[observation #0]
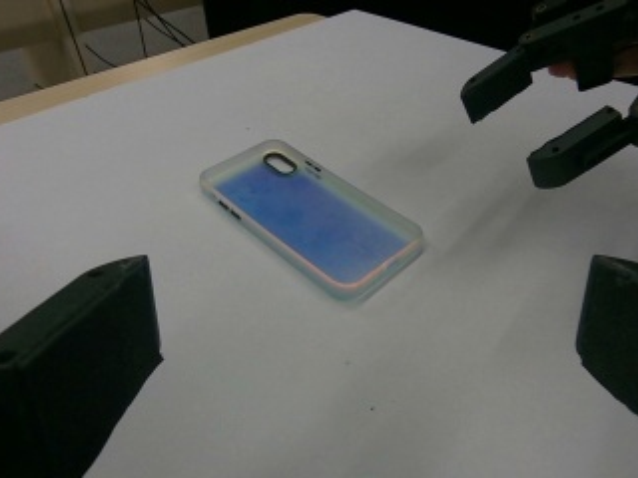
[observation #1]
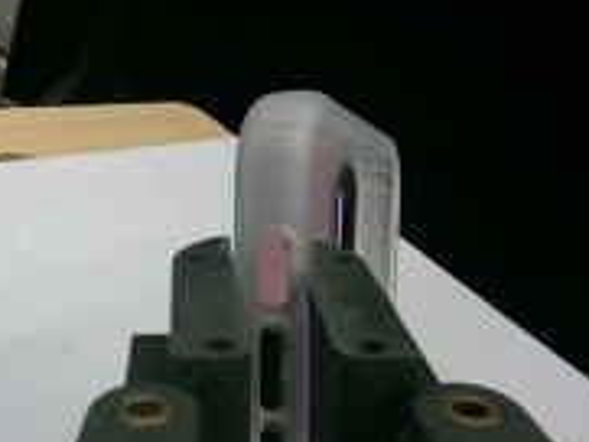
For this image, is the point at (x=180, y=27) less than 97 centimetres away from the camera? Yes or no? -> No.
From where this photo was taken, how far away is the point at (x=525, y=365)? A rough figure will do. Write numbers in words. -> Fifty centimetres.
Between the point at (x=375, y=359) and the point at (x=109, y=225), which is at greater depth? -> The point at (x=109, y=225).
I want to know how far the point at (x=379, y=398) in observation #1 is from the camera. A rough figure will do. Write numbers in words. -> Eight centimetres.
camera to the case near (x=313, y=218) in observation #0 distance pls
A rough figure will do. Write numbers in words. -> Twenty-eight centimetres.
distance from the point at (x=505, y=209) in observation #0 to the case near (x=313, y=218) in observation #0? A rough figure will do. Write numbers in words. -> Thirteen centimetres.
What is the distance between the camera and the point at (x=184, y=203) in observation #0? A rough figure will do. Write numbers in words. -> Twenty-nine centimetres.
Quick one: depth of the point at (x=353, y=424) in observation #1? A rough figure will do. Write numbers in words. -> Eight centimetres.
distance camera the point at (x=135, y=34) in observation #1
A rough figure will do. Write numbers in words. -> One hundred forty-three centimetres.
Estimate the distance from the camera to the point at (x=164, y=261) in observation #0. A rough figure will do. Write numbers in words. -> Twenty-five centimetres.
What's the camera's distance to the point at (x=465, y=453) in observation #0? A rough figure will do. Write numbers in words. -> Seventeen centimetres.
